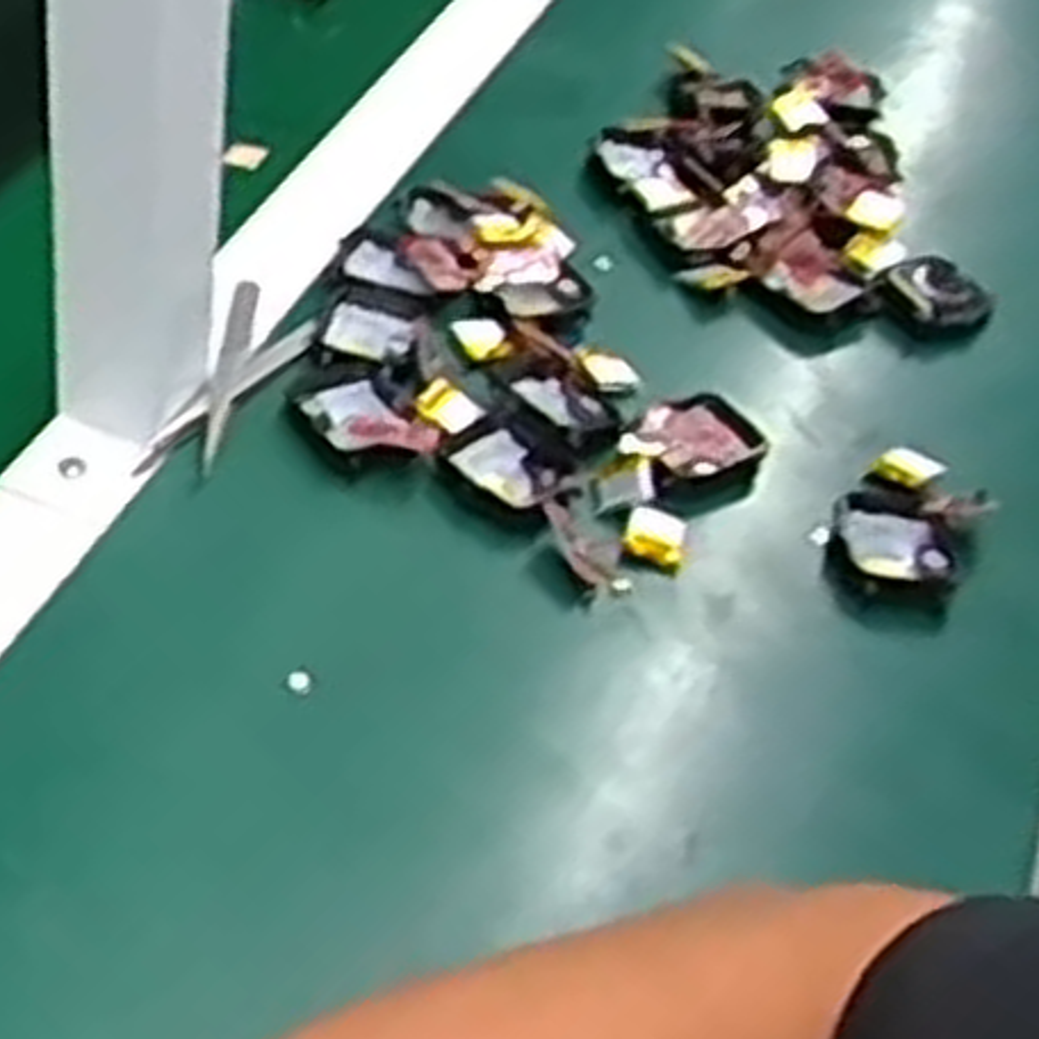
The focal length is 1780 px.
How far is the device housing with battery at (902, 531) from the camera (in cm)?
60.4
